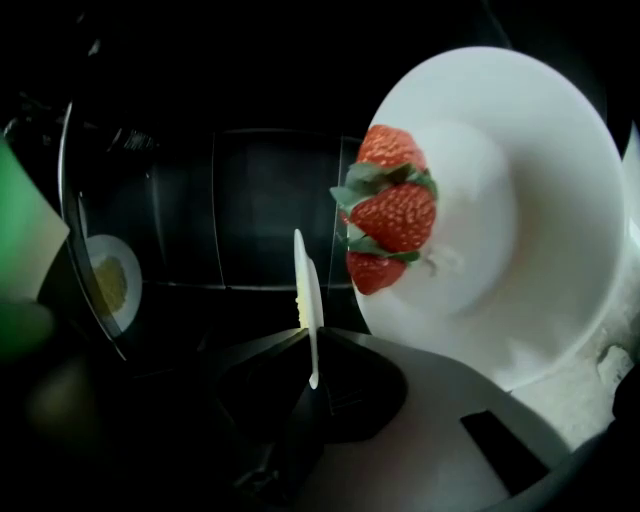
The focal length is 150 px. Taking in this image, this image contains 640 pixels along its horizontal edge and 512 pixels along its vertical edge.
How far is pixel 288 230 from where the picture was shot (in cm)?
24.0

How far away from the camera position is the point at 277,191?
0.217 meters

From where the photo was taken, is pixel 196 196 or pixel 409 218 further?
pixel 196 196

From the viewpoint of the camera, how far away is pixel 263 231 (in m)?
0.236

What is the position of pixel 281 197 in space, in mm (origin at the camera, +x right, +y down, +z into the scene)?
(-61, -90, 221)

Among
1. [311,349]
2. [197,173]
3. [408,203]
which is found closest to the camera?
[408,203]

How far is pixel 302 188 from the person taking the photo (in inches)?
8.67

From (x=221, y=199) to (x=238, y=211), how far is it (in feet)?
0.116

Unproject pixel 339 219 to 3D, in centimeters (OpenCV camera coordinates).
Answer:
(3.0, -5.8, 24.0)

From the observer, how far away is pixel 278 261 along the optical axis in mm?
256

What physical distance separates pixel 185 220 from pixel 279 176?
0.184 metres

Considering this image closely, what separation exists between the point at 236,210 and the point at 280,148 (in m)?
0.118

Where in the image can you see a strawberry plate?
[540, 200]

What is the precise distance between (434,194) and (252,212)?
0.236 meters

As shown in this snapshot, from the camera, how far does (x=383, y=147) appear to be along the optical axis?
0.183 feet

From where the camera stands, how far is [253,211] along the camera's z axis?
223 mm

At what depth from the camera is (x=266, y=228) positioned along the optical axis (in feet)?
0.770

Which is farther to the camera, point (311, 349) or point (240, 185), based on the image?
point (240, 185)
